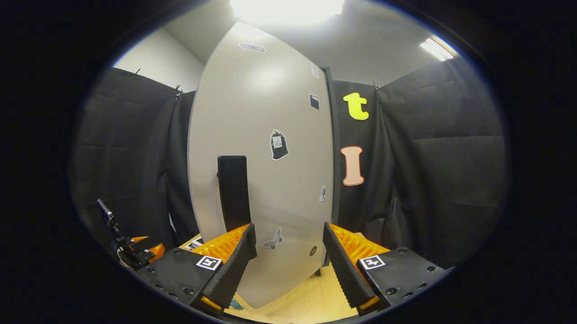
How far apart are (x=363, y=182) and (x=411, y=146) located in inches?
18.11

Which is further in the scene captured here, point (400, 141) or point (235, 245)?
point (400, 141)

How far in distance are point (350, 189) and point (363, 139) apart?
431 mm

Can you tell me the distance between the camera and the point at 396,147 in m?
0.837

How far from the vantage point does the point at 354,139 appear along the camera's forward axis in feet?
3.147

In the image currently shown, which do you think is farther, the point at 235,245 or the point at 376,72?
the point at 376,72

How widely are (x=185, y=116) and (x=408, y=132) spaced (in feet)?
5.445

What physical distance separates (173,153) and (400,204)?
170.9 centimetres

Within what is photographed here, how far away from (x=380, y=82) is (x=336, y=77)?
1.504 feet

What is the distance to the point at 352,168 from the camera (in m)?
0.943

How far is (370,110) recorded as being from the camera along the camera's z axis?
3.202ft

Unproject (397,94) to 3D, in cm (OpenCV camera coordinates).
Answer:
(82.5, -61.4, 74.4)

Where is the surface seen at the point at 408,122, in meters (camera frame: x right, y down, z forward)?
(0.798, -0.325, 0.682)

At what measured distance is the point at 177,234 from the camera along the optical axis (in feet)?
2.294

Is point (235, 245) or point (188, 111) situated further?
point (188, 111)

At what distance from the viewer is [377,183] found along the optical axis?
924mm

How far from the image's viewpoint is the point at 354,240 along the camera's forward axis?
99 mm

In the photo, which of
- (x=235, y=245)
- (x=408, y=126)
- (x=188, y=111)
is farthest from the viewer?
(x=188, y=111)

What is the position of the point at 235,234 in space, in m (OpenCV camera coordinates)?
(-0.053, 0.078, 0.122)

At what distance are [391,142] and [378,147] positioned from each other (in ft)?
0.401

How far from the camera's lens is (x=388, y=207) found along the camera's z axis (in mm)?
859

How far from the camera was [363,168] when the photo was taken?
945 mm

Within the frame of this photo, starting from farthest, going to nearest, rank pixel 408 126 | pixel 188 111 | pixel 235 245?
pixel 188 111
pixel 408 126
pixel 235 245
